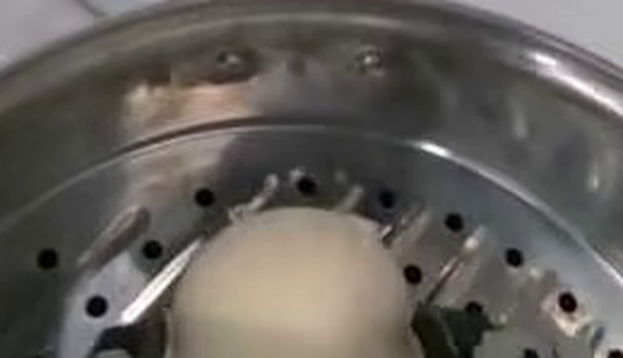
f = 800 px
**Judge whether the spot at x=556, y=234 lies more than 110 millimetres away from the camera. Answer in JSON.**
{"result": true}

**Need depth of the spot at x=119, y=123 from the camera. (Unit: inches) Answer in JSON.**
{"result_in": 9.4}

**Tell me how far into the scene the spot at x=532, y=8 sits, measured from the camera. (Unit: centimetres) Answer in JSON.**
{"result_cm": 47.8}

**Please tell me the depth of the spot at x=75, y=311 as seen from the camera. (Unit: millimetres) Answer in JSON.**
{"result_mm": 241}

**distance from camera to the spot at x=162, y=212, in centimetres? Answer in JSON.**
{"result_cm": 25.7}

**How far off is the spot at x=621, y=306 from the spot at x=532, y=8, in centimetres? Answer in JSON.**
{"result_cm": 26.3}

